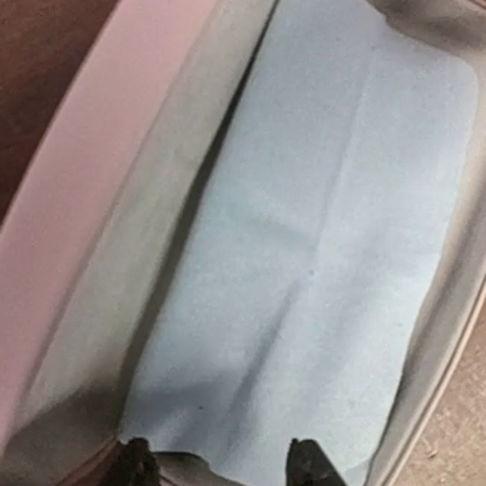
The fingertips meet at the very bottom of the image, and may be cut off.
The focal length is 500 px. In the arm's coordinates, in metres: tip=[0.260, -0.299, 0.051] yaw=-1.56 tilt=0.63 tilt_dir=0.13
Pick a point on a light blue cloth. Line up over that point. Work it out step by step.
Light blue cloth: pixel (281, 336)
Where the gripper would land: (230, 433)
Gap right in the picture ≈ 0.012 m
Gap up in the picture ≈ 0.026 m
Picture right, in the arm's axes = (cos(yaw), sin(yaw)) = (cos(-1.56), sin(-1.56)) = (0.011, -1.000)
Picture up, in the arm's axes = (-sin(yaw), cos(yaw)) = (1.000, 0.011)
Move = gap right × picture right + gap up × picture up = 0.012 × (0.011, -1.000) + 0.026 × (1.000, 0.011) = (0.026, -0.012) m
Goal = tip + move = (0.260, -0.299) + (0.026, -0.012) = (0.286, -0.311) m
Length of the move = √(0.026² + (-0.012)²) = 0.029 m
Lined up to begin with (within 0.02 m)? 0.029 ≥ 0.02, so no
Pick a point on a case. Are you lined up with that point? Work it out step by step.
Case: pixel (60, 314)
Where the gripper would land: (230, 433)
Gap right in the picture ≈ -0.017 m
Gap up in the picture ≈ 0.032 m
Picture right, in the arm's axes = (cos(yaw), sin(yaw)) = (cos(-1.56), sin(-1.56)) = (0.011, -1.000)
Picture up, in the arm's axes = (-sin(yaw), cos(yaw)) = (1.000, 0.011)
Move = gap right × picture right + gap up × picture up = -0.017 × (0.011, -1.000) + 0.032 × (1.000, 0.011) = (0.032, 0.017) m
Goal = tip + move = (0.260, -0.299) + (0.032, 0.017) = (0.292, -0.282) m
Length of the move = √(0.032² + 0.017²) = 0.036 m
Lined up (within 0.02 m)? 0.036 ≥ 0.02, so no
